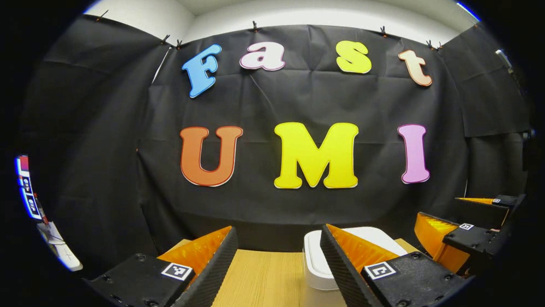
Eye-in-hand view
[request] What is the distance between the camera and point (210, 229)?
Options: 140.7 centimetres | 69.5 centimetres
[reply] 69.5 centimetres
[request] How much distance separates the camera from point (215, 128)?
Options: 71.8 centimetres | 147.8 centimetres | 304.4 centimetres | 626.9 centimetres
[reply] 71.8 centimetres
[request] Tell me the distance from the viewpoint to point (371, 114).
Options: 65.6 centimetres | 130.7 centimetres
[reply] 65.6 centimetres
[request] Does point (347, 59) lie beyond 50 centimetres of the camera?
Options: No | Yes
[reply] Yes
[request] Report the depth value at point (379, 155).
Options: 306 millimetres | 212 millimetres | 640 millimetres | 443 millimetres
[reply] 640 millimetres
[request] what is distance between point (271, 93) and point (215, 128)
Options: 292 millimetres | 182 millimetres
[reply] 292 millimetres
